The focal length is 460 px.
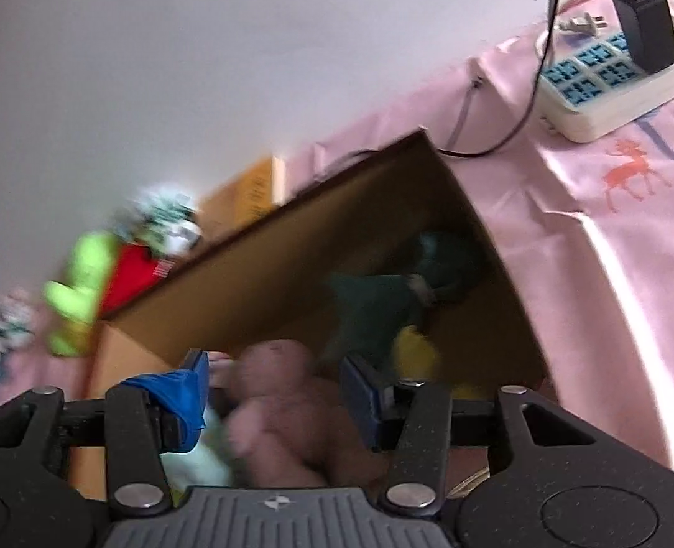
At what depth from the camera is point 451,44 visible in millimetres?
492

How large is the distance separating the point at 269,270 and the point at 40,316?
0.603 meters

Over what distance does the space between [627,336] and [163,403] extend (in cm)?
25.7

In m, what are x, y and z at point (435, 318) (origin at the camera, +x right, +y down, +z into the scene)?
(0.072, 0.032, 0.331)

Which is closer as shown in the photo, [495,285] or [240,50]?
[495,285]

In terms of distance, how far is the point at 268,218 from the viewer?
331 millimetres

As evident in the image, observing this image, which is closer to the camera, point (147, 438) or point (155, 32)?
point (147, 438)

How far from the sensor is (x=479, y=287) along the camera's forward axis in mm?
326

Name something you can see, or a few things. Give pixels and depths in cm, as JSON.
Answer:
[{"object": "yellow towel", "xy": [416, 352], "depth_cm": 24.5}, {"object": "box", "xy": [329, 241], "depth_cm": 34.9}, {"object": "dark green plush", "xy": [372, 303], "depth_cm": 32.2}, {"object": "white power strip", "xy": [615, 79], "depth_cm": 31.4}, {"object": "pink plush", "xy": [279, 402], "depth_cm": 29.4}]

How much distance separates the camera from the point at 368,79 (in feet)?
1.702

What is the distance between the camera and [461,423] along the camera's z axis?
90 mm

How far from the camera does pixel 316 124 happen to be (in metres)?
0.556

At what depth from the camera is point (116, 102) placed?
0.503 m

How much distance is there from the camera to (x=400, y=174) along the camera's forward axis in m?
0.317

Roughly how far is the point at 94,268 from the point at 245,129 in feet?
0.928

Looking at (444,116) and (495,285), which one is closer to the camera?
(495,285)

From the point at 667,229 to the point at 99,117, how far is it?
611 mm

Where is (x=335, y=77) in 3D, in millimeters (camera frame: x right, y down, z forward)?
(2, -231, 515)
